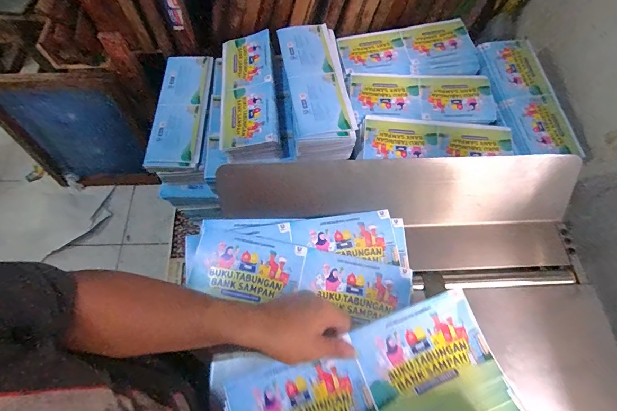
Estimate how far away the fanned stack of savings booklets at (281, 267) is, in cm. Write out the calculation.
Edges: (186, 284), (411, 271)
Actual span ≈ 32.5 cm
Span in pixels = √((411 - 186)² + (284 - 271)²) = 225 px
Focal length ≈ 350 px
Distance from the camera = focal length × actual span / span in pixels = 350 × 32.5 / 225 = 50.6 cm
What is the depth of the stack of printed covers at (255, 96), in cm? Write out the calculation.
Edges: (240, 37), (252, 162)
Actual span ≈ 27.4 cm
Span in pixels = √((252 - 240)² + (162 - 37)²) = 126 px
Distance from the camera = focal length × actual span / span in pixels = 350 × 27.4 / 126 = 76.1 cm
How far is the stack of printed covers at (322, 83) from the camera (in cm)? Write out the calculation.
Edges: (308, 25), (329, 160)
Actual span ≈ 28.8 cm
Span in pixels = √((329 - 308)² + (160 - 25)²) = 137 px
Distance from the camera = focal length × actual span / span in pixels = 350 × 28.8 / 137 = 73.6 cm
